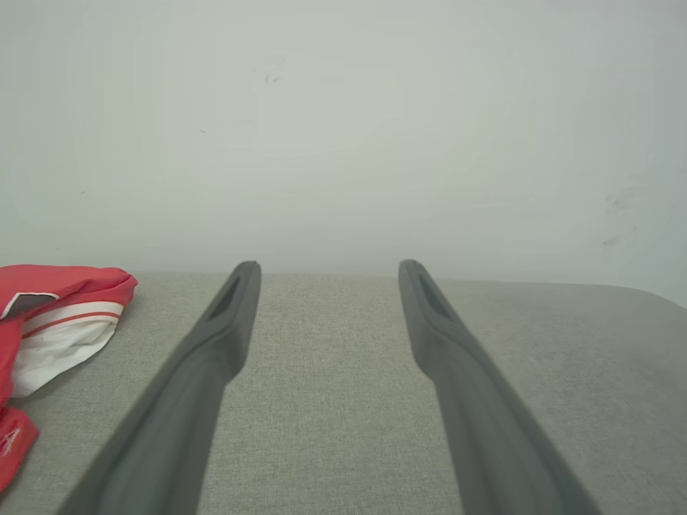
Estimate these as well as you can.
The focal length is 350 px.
Distance from the spot at pixel [590, 326] to the spot at pixel [328, 358]?
(A) 0.35 m (B) 0.25 m

A

How much farther off is the spot at pixel [418, 219] than the spot at pixel [590, 326]?
(A) 0.23 m (B) 1.04 m (C) 0.49 m (D) 2.22 m

A

If you stretched a string from the spot at pixel [315, 28] straight to the spot at pixel [358, 76], how long would it be?
(A) 0.06 m (B) 0.04 m (C) 0.10 m

C

